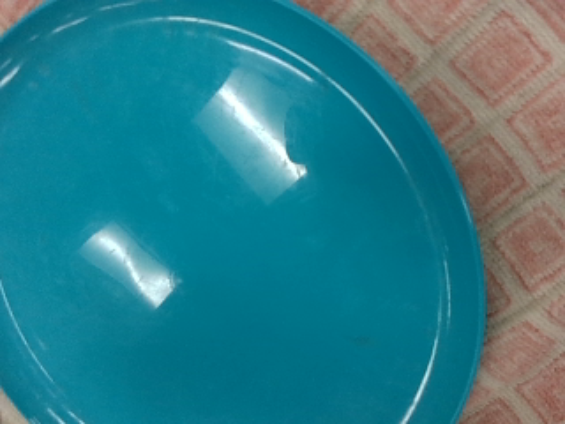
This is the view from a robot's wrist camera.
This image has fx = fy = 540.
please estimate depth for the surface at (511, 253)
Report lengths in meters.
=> 0.142 m
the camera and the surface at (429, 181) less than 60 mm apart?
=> No
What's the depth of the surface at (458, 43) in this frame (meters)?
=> 0.134 m
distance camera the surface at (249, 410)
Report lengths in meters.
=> 0.174 m
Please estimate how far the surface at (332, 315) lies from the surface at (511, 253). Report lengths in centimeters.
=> 5.2 cm
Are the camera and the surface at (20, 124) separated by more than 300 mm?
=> No
